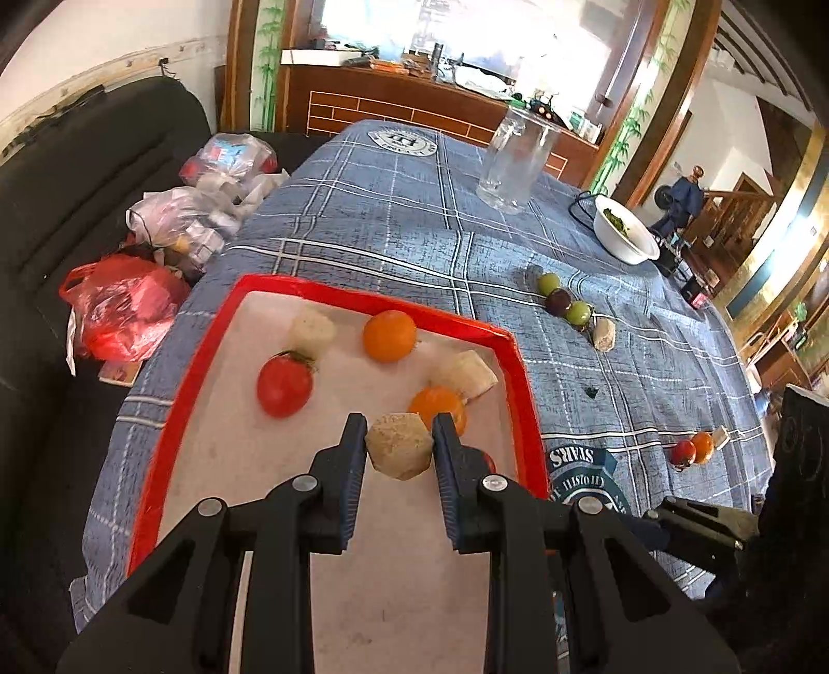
Imagine the robot picked up the red bag @ column 125, row 300 and placed it at the orange @ column 389, row 333. Would it have moved the object closer to the camera or farther from the camera?
(A) farther
(B) closer
Answer: B
Is the orange @ column 389, row 333 narrow enough to grasp if the fingers open to 10 mm?
(A) Yes
(B) No
Answer: B
Moving the orange @ column 389, row 333 horizontally to reach the red bag @ column 125, row 300: right or left?
(A) left
(B) right
Answer: A
Left or right: which way does the red tomato @ column 286, row 380 travel to reach the red bag @ column 125, row 300 in this shot?
(A) left
(B) right
Answer: A
When the red bag @ column 125, row 300 is moved over to the red tomato @ column 286, row 380, does it end up farther from the camera or closer to it?
(A) farther
(B) closer
Answer: B
